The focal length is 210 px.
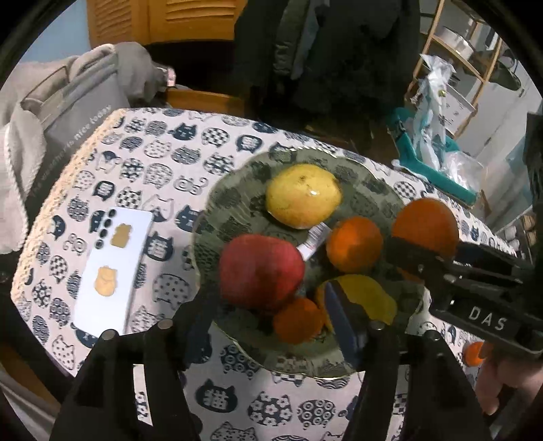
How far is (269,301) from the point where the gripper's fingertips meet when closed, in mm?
34

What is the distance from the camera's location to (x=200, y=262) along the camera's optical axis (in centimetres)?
17.0

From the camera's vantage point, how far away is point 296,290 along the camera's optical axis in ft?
0.552

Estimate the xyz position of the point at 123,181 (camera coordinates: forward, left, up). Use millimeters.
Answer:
(233, 205, 66)

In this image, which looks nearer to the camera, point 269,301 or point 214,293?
point 214,293

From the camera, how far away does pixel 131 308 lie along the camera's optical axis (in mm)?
172

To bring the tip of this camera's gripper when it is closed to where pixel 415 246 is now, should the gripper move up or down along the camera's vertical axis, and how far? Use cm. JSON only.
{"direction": "up", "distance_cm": 2.4}

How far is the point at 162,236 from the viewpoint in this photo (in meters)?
0.219

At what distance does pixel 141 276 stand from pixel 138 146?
196 mm

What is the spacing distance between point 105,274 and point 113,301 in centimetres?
3.2

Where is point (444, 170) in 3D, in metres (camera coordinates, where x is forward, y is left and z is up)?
(0.425, -0.502, 0.169)

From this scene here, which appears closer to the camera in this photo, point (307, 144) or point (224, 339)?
point (224, 339)

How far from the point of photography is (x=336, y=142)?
26.75 inches

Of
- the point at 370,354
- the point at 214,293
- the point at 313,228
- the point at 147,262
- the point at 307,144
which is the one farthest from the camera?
the point at 307,144

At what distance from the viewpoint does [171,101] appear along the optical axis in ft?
2.048

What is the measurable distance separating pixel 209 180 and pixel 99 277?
182 mm

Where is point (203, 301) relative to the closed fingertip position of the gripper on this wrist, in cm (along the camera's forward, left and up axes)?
(-4.0, 3.1, 0.1)

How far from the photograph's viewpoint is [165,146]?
262 millimetres

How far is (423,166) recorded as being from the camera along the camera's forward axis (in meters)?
0.385

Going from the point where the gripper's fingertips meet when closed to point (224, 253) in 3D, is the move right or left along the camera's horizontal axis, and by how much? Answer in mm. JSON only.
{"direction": "left", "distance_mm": 37}

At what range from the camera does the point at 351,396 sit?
15.4 centimetres

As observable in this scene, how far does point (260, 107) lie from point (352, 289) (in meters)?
0.744

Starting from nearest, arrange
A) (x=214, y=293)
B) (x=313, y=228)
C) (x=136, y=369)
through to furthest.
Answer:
(x=214, y=293), (x=136, y=369), (x=313, y=228)

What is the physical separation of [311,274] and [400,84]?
53.1cm

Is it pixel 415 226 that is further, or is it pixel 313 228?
pixel 313 228

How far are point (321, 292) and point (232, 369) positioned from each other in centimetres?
11.3

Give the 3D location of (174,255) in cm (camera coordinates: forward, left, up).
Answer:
(21.2, 10.6, -3.0)
